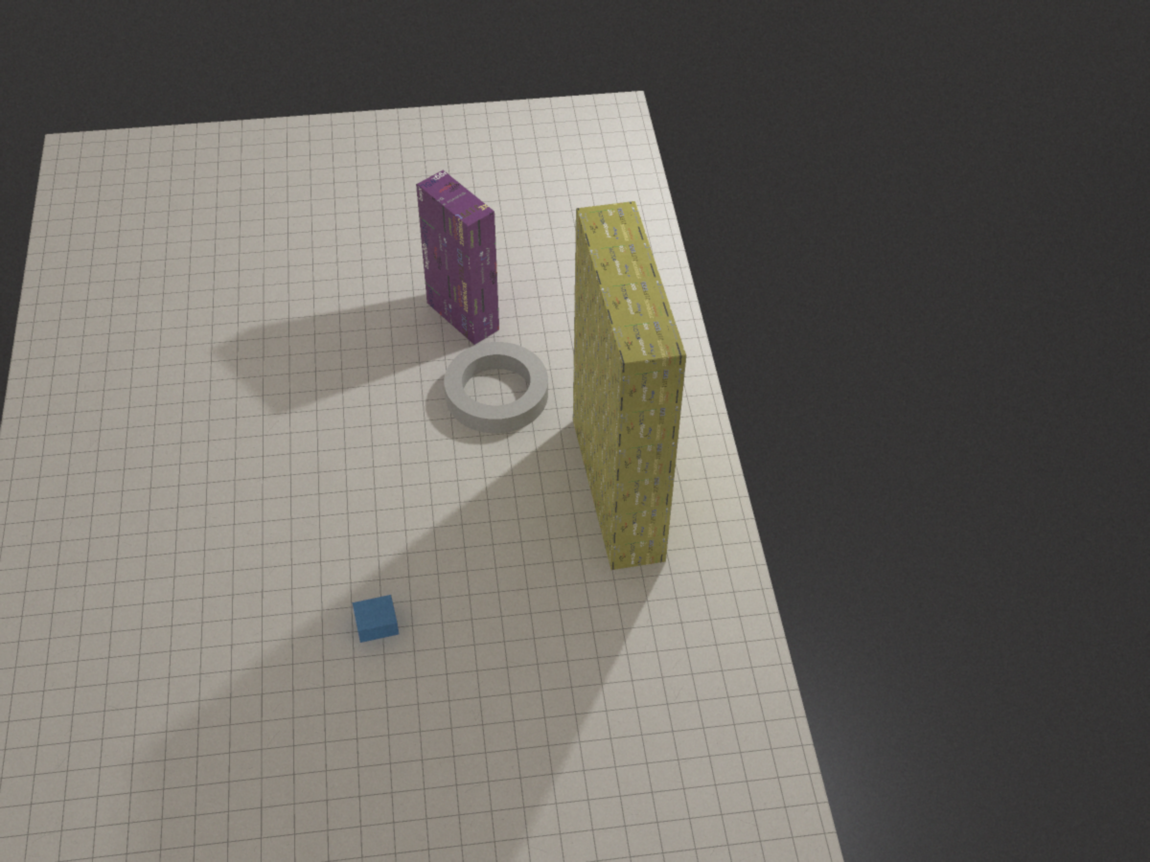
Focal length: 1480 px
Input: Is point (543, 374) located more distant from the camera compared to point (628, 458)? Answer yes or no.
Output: Yes
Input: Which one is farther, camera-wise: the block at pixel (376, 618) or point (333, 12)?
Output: point (333, 12)
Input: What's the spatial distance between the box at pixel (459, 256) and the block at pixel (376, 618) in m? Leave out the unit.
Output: 0.42
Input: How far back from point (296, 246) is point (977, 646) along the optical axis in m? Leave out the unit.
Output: 0.38
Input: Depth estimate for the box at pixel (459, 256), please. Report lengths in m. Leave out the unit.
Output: 1.61
